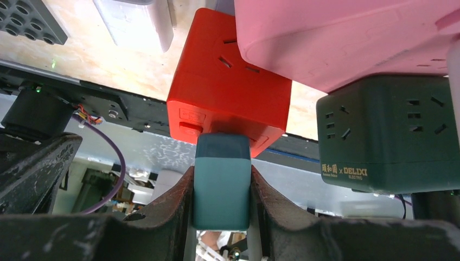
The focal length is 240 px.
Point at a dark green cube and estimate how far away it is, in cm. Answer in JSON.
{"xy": [388, 138], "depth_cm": 11.1}
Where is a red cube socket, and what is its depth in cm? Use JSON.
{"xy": [229, 97], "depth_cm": 11.2}
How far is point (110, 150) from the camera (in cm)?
60.5
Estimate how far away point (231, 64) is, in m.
0.117
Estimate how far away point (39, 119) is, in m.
0.291
